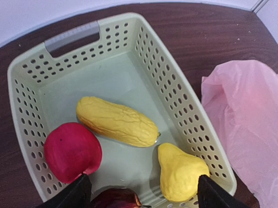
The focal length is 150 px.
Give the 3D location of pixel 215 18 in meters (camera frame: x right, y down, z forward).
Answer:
(0.222, -0.272, 0.350)

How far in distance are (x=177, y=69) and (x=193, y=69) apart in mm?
127

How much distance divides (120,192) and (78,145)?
7.6cm

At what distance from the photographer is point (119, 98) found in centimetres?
23.5

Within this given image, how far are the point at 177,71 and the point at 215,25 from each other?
306 mm

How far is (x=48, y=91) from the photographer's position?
217 mm

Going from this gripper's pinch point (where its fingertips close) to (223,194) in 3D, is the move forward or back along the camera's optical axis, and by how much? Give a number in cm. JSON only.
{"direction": "back", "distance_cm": 3.2}

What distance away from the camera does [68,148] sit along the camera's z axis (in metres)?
0.139

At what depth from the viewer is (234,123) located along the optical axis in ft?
0.619

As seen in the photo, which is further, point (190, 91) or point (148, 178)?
point (148, 178)

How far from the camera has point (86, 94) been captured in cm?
22.8

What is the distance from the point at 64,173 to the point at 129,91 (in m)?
0.159

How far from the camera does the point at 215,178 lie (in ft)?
0.585

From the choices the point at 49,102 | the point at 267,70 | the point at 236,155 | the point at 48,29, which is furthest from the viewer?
the point at 48,29

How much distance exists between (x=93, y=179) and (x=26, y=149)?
11.1 cm

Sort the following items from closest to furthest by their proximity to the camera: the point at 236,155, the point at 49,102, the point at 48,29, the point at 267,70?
the point at 267,70
the point at 236,155
the point at 49,102
the point at 48,29

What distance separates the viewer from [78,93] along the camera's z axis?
226 millimetres

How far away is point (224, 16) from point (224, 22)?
42 millimetres

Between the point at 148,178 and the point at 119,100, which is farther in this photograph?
the point at 119,100

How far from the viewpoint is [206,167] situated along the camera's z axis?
0.536 feet

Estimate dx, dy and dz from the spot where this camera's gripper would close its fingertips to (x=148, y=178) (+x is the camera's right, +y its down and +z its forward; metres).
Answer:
(0.008, 0.056, 0.116)

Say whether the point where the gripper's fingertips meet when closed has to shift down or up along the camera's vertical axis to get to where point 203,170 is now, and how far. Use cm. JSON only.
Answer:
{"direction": "down", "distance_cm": 2.5}

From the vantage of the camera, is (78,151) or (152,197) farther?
(152,197)

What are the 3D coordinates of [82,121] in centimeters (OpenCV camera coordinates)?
(-8.2, 1.8, 18.6)

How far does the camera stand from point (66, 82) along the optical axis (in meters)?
0.226

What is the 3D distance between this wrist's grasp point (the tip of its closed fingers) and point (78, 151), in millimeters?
85

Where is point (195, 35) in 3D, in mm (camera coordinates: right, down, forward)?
(127, -176, 308)
